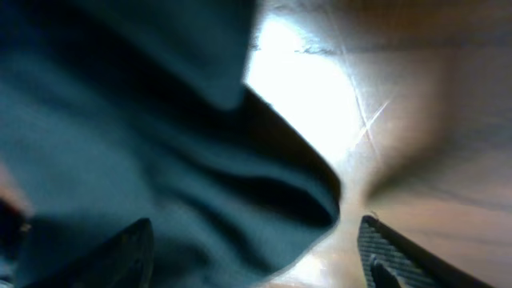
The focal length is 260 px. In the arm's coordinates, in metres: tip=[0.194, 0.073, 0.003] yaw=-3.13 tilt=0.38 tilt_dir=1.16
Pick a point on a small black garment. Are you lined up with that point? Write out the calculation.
Small black garment: pixel (141, 138)
Going straight down, the gripper lands at: (255, 225)
Offset right in the image ≈ -0.037 m
Offset up in the image ≈ 0.036 m
Image right, in the arm's axes = (cos(yaw), sin(yaw)) = (cos(-3.13), sin(-3.13)) = (-1.000, -0.012)
Image up, in the arm's axes = (-sin(yaw), cos(yaw)) = (0.012, -1.000)
Move = offset right × image right + offset up × image up = -0.037 × (-1.000, -0.012) + 0.036 × (0.012, -1.000) = (0.037, -0.036) m
New position = tip + move = (0.194, 0.073) + (0.037, -0.036) = (0.231, 0.037) m
Distance to move = √(0.037² + (-0.036)²) = 0.052 m
Lined up (within 0.02 m)? 0.052 ≥ 0.02, so no
